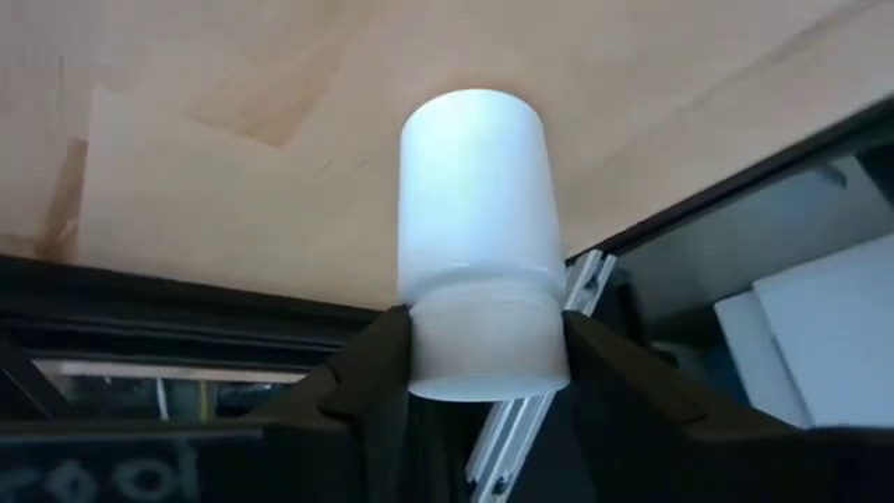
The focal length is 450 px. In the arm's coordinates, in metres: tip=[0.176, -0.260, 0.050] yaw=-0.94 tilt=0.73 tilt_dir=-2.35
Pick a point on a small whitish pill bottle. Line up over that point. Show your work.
Small whitish pill bottle: pixel (475, 238)
Spot straight below the gripper: (492, 334)
Offset right in the image ~ -0.002 m
Offset up in the image ~ 0.023 m
Image right, in the arm's axes = (cos(yaw), sin(yaw)) = (cos(-0.94), sin(-0.94)) = (0.590, -0.808)
Image up, in the arm's axes = (-sin(yaw), cos(yaw)) = (0.808, 0.590)
Move = offset right * image right + offset up * image up = -0.002 * (0.590, -0.808) + 0.023 * (0.808, 0.590) = (0.017, 0.015) m
Target = tip + move = (0.176, -0.260) + (0.017, 0.015) = (0.193, -0.245) m
Length of the move = sqrt(0.017**2 + 0.015**2) = 0.023 m
Already lined up (within 0.02 m)? 0.023 >= 0.02, so no
